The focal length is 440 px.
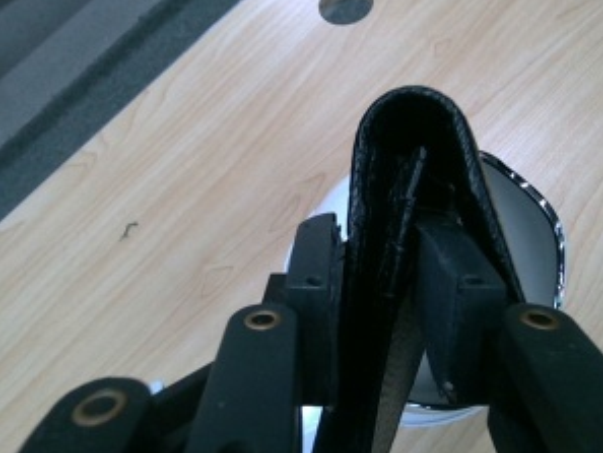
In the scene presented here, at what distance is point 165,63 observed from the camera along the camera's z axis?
4.010 feet

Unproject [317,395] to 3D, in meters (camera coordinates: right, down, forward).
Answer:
(0.003, 0.030, 0.079)

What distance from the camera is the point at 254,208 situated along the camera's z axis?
1.123ft

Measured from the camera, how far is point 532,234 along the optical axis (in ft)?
0.704

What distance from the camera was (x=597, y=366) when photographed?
58 millimetres

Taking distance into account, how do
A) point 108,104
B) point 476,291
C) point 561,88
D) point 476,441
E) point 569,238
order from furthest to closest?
point 108,104 > point 561,88 > point 569,238 > point 476,441 > point 476,291

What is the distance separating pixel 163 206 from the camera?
0.361 metres

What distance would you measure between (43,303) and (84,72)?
112.0 centimetres

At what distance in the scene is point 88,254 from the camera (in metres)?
0.363

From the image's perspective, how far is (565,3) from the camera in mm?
340

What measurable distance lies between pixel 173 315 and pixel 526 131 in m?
0.293

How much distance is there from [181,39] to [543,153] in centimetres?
115.9

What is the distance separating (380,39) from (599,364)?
357 mm

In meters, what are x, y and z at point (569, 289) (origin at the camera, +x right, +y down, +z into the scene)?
(0.173, 0.041, 0.271)

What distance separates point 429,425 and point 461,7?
1.069ft

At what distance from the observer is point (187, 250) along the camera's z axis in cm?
34.3

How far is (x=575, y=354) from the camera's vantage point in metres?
0.060

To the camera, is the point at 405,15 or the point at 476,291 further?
the point at 405,15

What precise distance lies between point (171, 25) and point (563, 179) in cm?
123.4

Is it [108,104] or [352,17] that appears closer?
[352,17]

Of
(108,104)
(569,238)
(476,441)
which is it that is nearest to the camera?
(476,441)

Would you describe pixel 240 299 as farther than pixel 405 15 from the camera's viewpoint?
No

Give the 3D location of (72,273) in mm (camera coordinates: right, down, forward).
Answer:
(-181, 37, 361)
